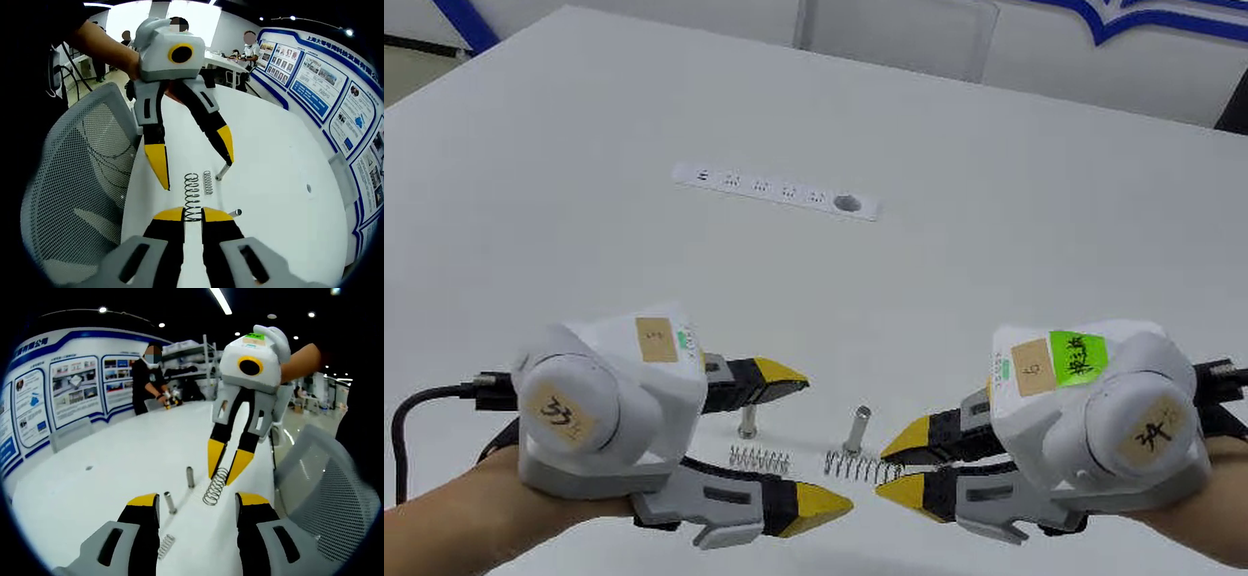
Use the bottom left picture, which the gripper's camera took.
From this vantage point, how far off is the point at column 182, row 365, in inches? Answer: Approximately 93.4in.
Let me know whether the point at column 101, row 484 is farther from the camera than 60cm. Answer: no
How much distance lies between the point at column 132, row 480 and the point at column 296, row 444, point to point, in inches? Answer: I'd say 17.9in.
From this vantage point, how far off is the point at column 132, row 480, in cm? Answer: The depth is 31.8cm.
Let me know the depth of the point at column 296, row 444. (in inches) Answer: I'd estimate 9.7in.
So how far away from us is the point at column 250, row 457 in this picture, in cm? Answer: I'd estimate 13.4cm.
